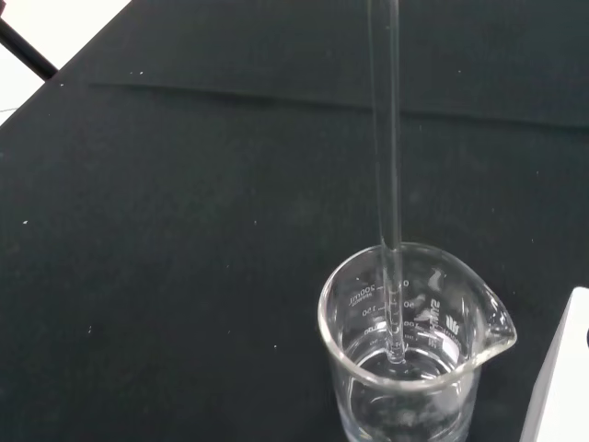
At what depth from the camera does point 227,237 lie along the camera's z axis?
1.288ft

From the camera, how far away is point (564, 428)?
195 mm

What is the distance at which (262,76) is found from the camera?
0.522 metres

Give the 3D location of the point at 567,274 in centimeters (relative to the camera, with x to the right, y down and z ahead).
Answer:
(16.0, 3.2, 33.7)

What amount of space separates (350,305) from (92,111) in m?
0.365

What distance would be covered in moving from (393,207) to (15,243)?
0.904 ft

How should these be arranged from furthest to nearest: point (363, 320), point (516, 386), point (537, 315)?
point (537, 315)
point (516, 386)
point (363, 320)

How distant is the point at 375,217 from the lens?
38.7 cm

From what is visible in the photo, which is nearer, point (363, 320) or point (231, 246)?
point (363, 320)

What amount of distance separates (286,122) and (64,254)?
201 millimetres

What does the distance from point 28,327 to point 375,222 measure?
235mm

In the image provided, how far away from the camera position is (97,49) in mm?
596

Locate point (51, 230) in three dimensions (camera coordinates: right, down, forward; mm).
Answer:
(-181, 7, 420)

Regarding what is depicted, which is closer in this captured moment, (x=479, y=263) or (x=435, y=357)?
(x=435, y=357)

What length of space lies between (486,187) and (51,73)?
1.456 feet

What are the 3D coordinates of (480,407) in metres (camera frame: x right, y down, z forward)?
(0.094, 0.095, 0.291)

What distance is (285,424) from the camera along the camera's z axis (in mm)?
298

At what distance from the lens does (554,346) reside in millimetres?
241

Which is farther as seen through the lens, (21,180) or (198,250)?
(21,180)

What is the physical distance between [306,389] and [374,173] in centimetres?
17.5

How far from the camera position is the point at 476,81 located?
475 mm

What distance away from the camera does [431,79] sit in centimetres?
48.5

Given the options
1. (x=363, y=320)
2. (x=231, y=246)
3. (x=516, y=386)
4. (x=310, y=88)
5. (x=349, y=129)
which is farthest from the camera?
(x=310, y=88)
